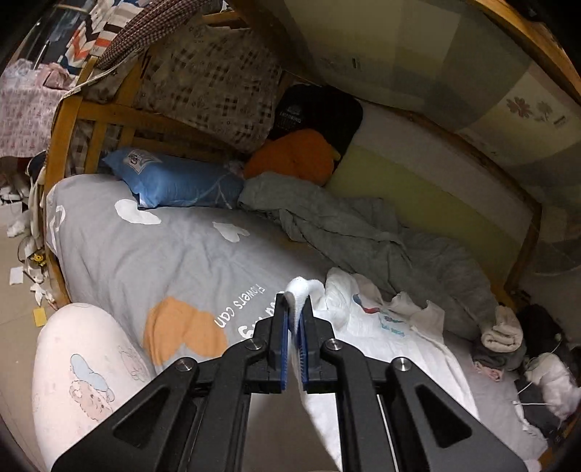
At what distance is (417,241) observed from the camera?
1.021 metres

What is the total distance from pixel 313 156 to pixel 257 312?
3.245 feet

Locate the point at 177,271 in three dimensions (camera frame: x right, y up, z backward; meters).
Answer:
(-0.191, -0.048, -0.345)

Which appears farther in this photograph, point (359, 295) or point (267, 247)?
point (267, 247)

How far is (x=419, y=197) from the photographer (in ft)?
3.728

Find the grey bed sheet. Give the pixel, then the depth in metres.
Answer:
(152, 254), 0.349 metres

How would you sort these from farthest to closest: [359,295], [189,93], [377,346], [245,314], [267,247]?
1. [189,93]
2. [267,247]
3. [359,295]
4. [377,346]
5. [245,314]

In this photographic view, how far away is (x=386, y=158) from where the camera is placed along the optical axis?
3.824ft

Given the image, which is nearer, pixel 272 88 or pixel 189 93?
pixel 189 93

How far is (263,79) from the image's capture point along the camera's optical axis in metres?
0.999

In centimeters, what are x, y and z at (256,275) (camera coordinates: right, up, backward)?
(-6.9, -6.7, -46.4)

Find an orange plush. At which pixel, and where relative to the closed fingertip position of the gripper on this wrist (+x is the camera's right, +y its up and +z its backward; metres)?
[294, 153], offset (0.028, 0.516, -0.991)

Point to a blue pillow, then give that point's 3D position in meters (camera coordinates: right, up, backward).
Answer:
(174,181), at (-0.321, 0.174, -0.552)

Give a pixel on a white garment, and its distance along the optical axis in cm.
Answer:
(384,348), 38.5 cm

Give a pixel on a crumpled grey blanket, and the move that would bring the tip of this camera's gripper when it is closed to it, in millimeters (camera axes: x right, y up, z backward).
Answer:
(363, 225), offset (308, 111, -765)

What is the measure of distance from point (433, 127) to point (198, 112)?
128.2cm

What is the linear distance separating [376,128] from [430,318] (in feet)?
3.604

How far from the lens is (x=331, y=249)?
828 millimetres

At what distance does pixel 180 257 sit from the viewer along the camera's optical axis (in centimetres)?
38.4

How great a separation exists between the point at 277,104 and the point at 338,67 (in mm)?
542

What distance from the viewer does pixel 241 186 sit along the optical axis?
34.52 inches

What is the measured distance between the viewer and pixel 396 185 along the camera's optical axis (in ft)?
3.841
